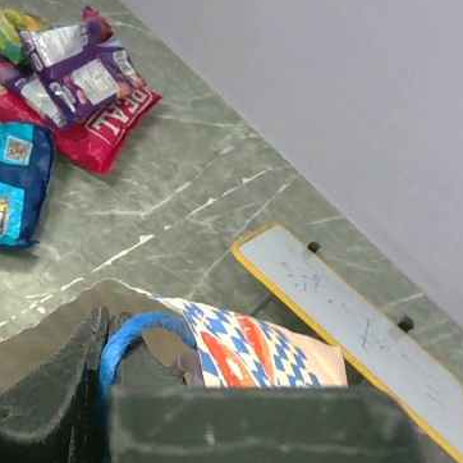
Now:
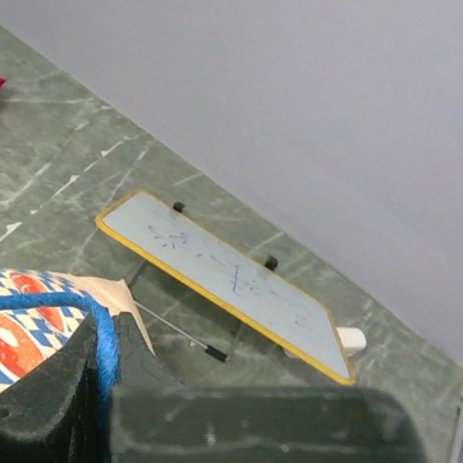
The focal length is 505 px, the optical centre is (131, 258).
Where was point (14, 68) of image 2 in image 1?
[171, 86]
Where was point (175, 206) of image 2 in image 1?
[311, 246]
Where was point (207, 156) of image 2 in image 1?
[353, 199]
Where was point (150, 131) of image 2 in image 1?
[295, 164]
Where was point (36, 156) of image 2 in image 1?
[178, 173]
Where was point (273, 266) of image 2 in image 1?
[407, 328]
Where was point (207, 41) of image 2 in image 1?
[376, 82]
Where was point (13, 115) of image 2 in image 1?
[163, 131]
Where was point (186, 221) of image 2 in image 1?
[319, 263]
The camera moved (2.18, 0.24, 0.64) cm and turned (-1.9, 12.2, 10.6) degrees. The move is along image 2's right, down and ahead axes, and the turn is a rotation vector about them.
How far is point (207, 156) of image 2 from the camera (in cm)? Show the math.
Match in image 1: (353, 199)
Lens distortion: small
Without the rotation = (353, 199) rotated by (1.9, -12.2, -10.6) degrees = (221, 158)
Parallax in x = 221 - 207 = 14 px
Pixels from centre = 221 - 131 = 90 px
Depth = (focal length * move right - pixels from centre * move ahead) / parallax = (505 * 2.18 - 90 * 0.64) / 14 = (1100.9 - 57.6) / 14 = 1043.3 / 14 = 74.5 cm
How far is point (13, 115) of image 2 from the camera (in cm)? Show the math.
Match in image 1: (163, 131)
Lens distortion: small
Without the rotation = (163, 131) rotated by (1.9, -12.2, -10.6) degrees = (29, 117)
Parallax in x = 29 - 13 = 16 px
Pixels from centre = 29 - 131 = -102 px
Depth = (focal length * move right - pixels from centre * move ahead) / parallax = (505 * 2.18 - (-102) * 0.64) / 16 = (1100.9 - (-65.28)) / 16 = 1166.18 / 16 = 72.9 cm
